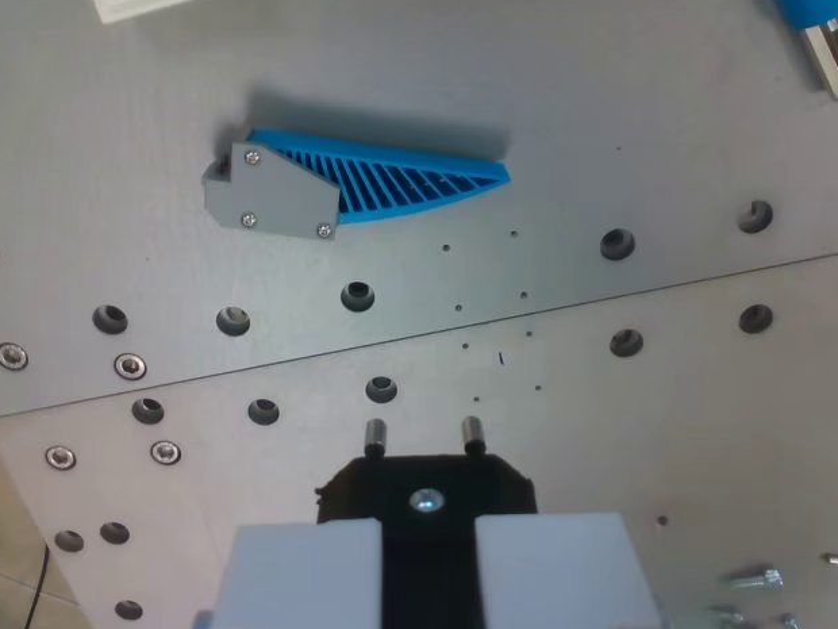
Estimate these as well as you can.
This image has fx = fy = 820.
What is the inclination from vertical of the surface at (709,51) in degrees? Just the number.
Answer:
90
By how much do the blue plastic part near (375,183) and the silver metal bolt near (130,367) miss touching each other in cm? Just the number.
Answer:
14.9
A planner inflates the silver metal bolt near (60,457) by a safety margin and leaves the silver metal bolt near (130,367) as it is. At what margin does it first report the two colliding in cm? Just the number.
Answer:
6.5
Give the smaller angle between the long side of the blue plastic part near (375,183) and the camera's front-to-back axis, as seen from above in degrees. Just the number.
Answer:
78
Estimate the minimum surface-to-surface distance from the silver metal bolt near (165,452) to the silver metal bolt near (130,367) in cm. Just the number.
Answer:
4.5
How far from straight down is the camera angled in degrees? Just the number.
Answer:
27
